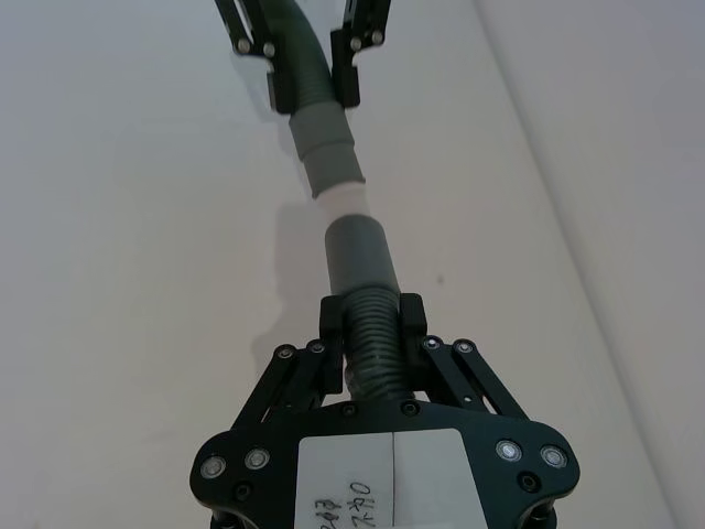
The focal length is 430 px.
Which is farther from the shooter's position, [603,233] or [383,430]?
[603,233]

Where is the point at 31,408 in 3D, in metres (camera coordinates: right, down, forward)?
(-0.159, 0.071, 0.211)

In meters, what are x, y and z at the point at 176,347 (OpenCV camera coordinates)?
(-0.099, 0.046, 0.241)

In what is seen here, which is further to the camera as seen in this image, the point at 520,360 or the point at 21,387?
the point at 520,360

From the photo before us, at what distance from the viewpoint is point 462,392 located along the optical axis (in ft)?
0.44

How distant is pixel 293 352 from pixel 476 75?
36.1 cm

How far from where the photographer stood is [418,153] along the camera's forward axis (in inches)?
13.86

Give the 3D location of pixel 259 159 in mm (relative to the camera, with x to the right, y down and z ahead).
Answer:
(-65, -72, 297)

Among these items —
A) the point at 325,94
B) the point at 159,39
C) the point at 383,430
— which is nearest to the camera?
the point at 383,430

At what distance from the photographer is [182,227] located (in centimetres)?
26.3

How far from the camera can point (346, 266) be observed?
0.17 m

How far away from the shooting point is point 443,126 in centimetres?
37.3

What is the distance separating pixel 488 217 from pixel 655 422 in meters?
0.22

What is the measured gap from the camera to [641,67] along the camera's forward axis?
0.38 metres

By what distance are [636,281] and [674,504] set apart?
0.18 metres

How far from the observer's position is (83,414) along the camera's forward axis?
8.55 inches

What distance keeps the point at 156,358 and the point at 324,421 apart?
15.7 cm

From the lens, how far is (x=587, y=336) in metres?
0.36

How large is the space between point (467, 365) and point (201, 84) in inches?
10.43

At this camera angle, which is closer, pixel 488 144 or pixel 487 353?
pixel 487 353

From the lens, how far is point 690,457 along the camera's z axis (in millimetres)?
355

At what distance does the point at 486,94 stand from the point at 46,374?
1.318 ft

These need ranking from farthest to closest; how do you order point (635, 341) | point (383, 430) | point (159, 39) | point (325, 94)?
point (635, 341) > point (159, 39) > point (325, 94) > point (383, 430)
